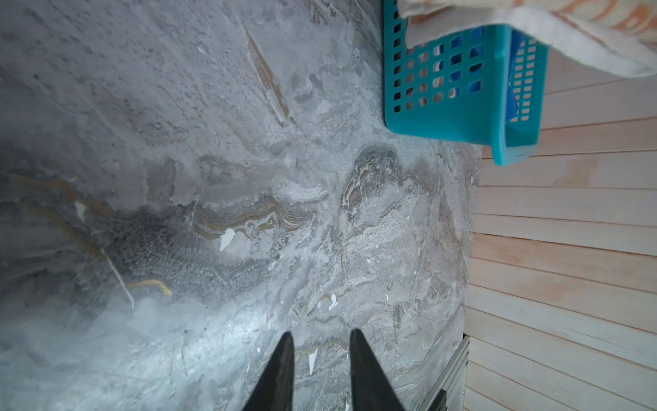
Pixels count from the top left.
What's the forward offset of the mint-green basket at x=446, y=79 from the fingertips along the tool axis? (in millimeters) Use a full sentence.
Only counting the approach direction, the mint-green basket at x=446, y=79 is forward of the fingertip plane by 136 millimeters.

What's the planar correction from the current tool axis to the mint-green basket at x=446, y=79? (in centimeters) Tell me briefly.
Move the gripper 9.7 centimeters right and 9.3 centimeters up.

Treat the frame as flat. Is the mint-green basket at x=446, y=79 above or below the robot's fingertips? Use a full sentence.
In the frame, the mint-green basket at x=446, y=79 is above the robot's fingertips.

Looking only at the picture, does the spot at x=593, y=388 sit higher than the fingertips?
No.

